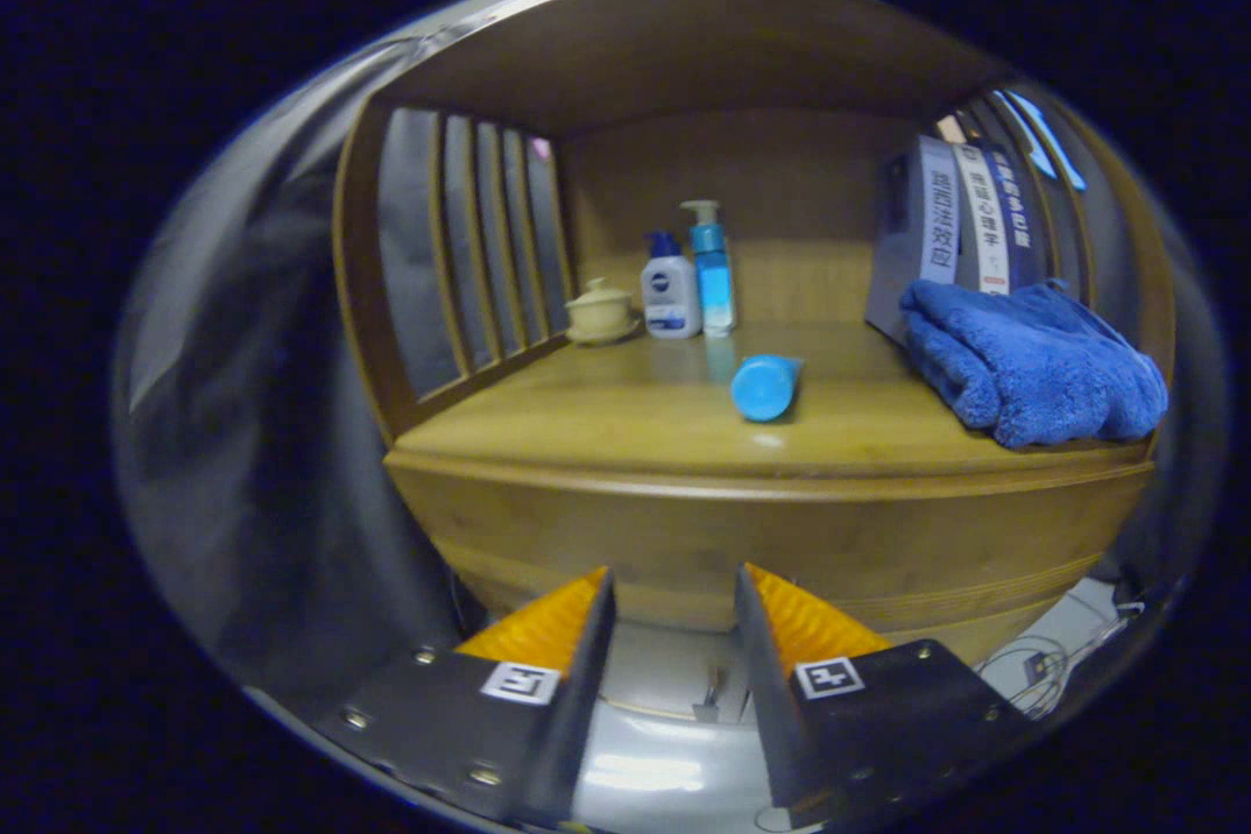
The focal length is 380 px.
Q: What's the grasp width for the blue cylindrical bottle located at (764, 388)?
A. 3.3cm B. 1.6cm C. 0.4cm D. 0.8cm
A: A
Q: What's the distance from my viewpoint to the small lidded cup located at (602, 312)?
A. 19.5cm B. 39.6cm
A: B
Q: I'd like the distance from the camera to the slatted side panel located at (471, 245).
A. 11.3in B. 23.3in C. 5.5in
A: A
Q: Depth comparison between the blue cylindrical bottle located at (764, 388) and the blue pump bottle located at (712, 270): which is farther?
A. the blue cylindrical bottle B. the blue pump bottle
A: B
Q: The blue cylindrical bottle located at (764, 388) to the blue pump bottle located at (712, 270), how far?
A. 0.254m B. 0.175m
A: A
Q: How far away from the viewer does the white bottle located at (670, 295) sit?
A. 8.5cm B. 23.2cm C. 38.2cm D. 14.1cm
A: C
